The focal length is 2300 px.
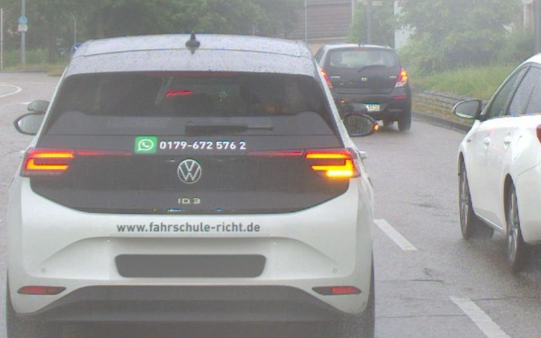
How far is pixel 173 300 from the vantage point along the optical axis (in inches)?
397

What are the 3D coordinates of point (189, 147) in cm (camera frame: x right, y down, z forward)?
(-36, -10, 1007)

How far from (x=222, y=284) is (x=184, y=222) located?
1.03 ft

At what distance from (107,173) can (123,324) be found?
668mm

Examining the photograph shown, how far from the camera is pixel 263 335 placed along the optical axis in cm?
1012

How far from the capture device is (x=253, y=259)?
1009cm

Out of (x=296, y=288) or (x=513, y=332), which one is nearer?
(x=296, y=288)

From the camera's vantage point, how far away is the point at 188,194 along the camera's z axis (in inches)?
399

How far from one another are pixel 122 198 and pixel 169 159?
27 centimetres

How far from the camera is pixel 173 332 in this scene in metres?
10.1

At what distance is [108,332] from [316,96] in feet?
4.60

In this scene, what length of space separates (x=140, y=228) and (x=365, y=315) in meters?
1.09

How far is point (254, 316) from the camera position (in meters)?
10.1

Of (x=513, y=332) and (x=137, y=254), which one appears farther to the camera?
(x=513, y=332)

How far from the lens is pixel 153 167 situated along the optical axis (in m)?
10.0

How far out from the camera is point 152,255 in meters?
10.1

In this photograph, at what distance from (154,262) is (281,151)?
74cm

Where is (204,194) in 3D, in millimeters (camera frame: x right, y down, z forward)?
(-291, 110, 10124)

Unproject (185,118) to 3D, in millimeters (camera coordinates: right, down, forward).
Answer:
(-375, -220, 10143)

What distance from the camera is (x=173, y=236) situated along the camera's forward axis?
10.0m
